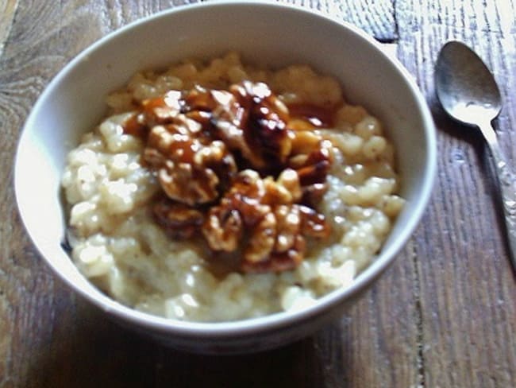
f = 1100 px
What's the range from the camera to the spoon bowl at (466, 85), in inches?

17.4 inches.

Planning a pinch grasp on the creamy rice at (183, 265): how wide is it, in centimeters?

10.9 centimeters.

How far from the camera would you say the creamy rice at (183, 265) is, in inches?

13.8 inches.

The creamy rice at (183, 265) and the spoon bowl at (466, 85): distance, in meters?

0.157 meters.

